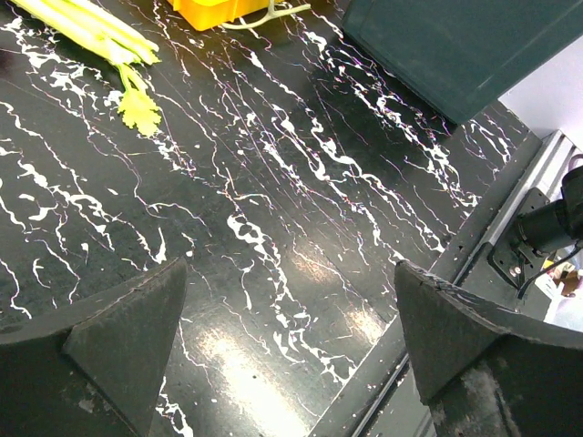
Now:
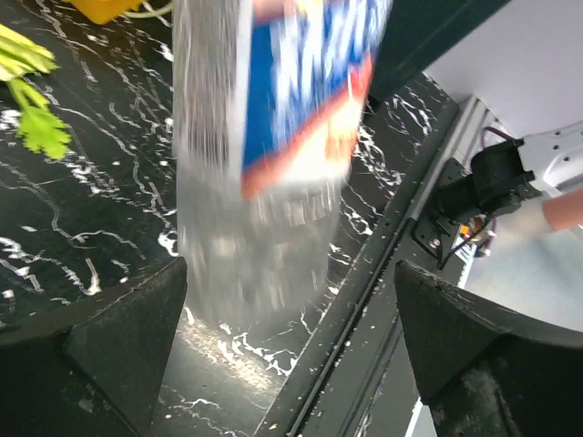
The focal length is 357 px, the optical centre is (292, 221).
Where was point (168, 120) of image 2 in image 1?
[249, 115]
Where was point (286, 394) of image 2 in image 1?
[339, 408]
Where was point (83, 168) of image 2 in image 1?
[168, 147]
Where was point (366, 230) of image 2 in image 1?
[438, 247]
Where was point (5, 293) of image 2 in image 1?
[82, 245]
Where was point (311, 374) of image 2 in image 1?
[369, 392]
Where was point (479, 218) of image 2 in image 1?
[566, 250]
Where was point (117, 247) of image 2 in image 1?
[188, 221]
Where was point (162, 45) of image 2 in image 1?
[251, 52]
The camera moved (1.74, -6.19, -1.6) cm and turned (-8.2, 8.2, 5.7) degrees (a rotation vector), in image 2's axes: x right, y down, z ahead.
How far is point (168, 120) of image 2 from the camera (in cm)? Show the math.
In image 1: (249, 115)
Lens distortion: small
With the camera's turn undone = (249, 115) rotated by (8.2, -8.2, -5.7) degrees = (178, 60)
Parallax in y = 60 - 120 = -60 px
Pixels from centre = 60 - 221 = -161 px
Depth = (focal length × move down - pixels from centre × move ahead) / parallax = (357 × (-6.19) - (-161) × (-1.6)) / (-60) = (-2209.83 - 257.6) / (-60) = -2467.43 / (-60) = 41.1 cm
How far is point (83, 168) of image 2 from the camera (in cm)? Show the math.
In image 1: (168, 147)
Lens distortion: small
With the camera's turn undone = (168, 147) rotated by (8.2, -8.2, -5.7) degrees = (90, 102)
Parallax in y = 102 - 168 = -66 px
Pixels from centre = 102 - 221 = -119 px
Depth = (focal length × move down - pixels from centre × move ahead) / parallax = (357 × (-6.19) - (-119) × (-1.6)) / (-66) = (-2209.83 - 190.4) / (-66) = -2400.23 / (-66) = 36.4 cm
